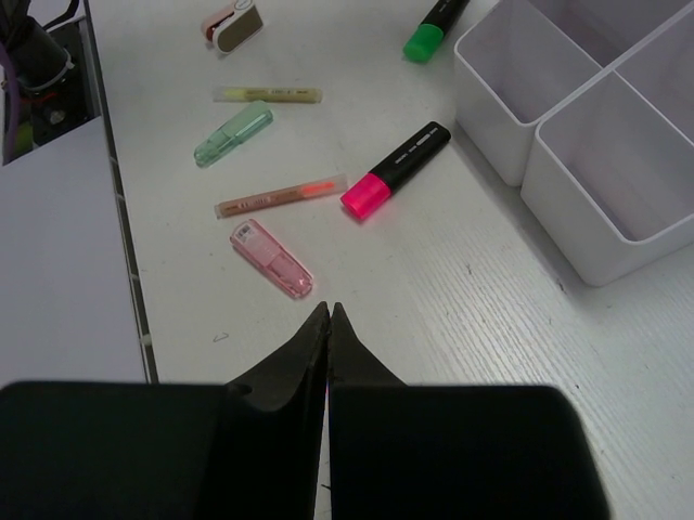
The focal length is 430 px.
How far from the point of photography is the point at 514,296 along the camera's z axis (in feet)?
0.960

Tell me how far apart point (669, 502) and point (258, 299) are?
0.286 meters

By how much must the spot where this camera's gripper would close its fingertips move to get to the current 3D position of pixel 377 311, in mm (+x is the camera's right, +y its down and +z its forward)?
(28, 16, 160)

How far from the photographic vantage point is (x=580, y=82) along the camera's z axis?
27.4 cm

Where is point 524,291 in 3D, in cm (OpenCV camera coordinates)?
(12.2, 1.8, 29.2)

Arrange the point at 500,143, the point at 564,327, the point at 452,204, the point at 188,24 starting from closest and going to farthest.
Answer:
the point at 564,327 → the point at 500,143 → the point at 452,204 → the point at 188,24

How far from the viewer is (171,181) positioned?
1.339 ft

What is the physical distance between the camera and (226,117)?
16.84 inches

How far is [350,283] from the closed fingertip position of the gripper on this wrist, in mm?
174

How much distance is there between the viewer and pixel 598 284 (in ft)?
0.908

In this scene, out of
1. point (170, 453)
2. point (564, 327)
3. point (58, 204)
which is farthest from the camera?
point (58, 204)

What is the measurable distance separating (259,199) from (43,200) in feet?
0.815

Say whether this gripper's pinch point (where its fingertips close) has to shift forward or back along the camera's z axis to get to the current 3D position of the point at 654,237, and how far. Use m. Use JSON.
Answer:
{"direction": "forward", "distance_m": 0.065}

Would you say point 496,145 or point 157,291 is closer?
point 496,145

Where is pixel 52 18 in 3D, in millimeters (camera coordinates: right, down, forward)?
(-402, -338, 574)

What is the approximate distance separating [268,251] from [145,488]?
0.312 meters

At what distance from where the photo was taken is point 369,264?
0.326 metres

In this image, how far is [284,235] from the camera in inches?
13.94

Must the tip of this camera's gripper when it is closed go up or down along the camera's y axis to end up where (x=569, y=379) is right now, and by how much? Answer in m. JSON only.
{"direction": "down", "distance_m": 0.054}

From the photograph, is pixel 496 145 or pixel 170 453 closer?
pixel 170 453

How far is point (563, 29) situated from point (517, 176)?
0.408ft

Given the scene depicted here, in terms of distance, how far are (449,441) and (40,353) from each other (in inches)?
16.78

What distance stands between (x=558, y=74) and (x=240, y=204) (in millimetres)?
263

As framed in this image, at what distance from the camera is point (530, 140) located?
272 millimetres

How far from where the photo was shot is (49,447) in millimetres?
31

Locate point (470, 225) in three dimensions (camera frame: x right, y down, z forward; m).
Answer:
(0.093, -0.031, 0.321)
